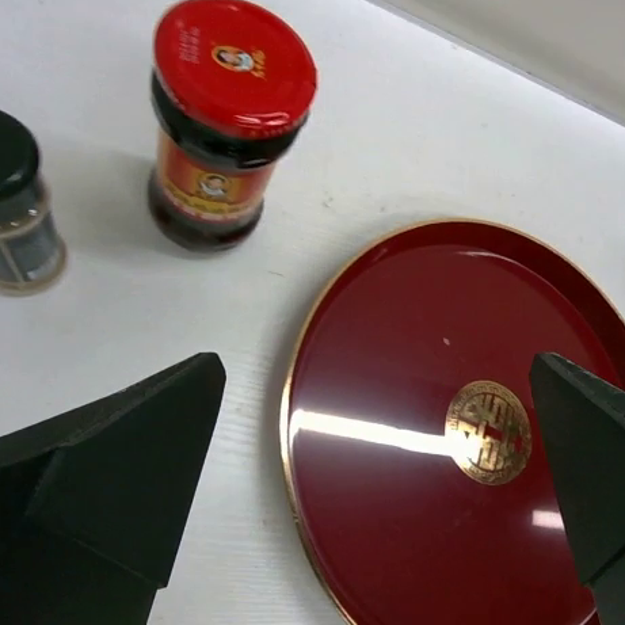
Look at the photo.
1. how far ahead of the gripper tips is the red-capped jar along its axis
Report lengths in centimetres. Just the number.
12
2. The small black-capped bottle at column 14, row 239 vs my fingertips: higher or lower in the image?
higher
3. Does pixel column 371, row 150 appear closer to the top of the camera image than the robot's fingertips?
yes
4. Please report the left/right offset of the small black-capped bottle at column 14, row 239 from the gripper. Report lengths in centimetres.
left 16
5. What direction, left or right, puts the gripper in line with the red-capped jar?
left
